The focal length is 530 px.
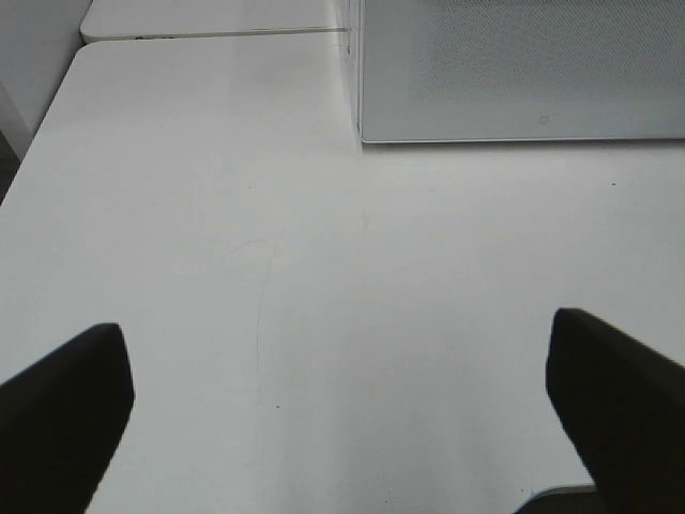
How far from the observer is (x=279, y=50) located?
0.663 m

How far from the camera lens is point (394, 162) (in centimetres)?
52.4

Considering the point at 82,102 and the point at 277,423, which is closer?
the point at 277,423

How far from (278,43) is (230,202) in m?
0.279

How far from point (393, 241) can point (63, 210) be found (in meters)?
0.307

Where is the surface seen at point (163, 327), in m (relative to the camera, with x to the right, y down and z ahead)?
(-0.137, 0.072, 0.411)

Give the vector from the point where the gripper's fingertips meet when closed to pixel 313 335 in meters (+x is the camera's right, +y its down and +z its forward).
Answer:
(-0.021, 0.046, 0.281)

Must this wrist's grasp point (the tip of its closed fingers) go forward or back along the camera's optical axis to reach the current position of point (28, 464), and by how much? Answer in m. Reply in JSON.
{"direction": "back", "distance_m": 0.036}

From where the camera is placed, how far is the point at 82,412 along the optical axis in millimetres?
101

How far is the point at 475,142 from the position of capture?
537 mm

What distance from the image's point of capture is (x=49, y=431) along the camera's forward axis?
0.298 ft

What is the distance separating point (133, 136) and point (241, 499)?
38.9 cm

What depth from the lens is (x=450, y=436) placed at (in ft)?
1.151

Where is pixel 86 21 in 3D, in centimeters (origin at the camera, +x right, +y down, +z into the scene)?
(-34.3, -28.5, 71.8)

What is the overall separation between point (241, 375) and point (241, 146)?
0.256 m

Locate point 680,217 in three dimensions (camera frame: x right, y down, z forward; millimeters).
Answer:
(296, -14, 466)

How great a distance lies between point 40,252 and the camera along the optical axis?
46.3 centimetres

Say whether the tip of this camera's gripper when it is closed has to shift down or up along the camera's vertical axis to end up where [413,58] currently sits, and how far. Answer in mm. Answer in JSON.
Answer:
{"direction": "up", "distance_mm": 181}

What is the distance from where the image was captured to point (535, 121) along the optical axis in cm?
51.3

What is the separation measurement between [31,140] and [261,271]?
329 mm

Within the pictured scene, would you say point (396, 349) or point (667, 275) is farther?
point (667, 275)

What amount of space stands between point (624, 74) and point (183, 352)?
1.460ft

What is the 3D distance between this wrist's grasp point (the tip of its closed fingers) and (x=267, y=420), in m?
0.263

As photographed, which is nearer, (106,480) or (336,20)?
(106,480)

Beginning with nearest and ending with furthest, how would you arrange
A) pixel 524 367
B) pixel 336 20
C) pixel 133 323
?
pixel 524 367 < pixel 133 323 < pixel 336 20

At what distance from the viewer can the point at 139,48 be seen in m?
0.675

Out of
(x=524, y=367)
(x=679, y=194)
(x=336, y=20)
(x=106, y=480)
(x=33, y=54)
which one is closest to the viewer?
(x=106, y=480)
